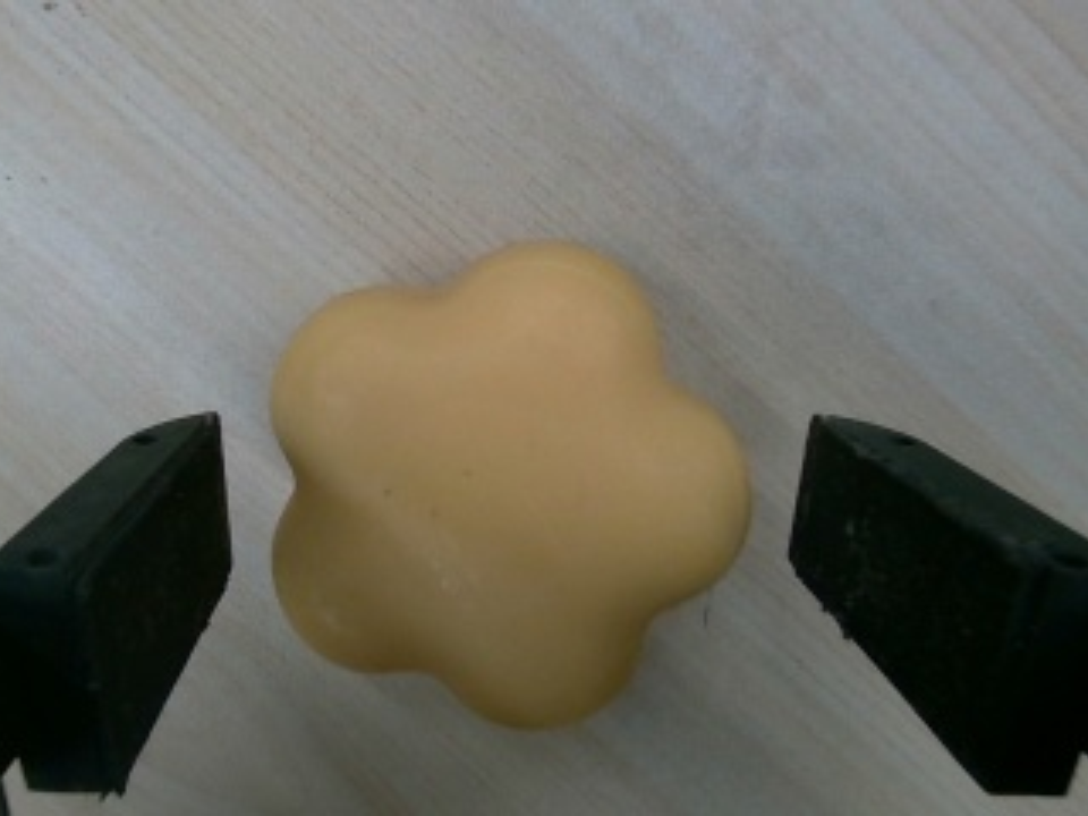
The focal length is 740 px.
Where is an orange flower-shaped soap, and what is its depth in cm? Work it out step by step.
Location: (515, 511)
Edges: (441, 289), (567, 723)
Size in the image = √((567 - 441)² + (723 - 289)²) = 452 px
Physical size ≈ 6.0 cm
Depth = focal length · physical size / size in the image = 740 · 6.0 / 452 = 9.8 cm
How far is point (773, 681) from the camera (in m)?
0.129
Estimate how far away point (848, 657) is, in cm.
12.8
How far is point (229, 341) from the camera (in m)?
0.125
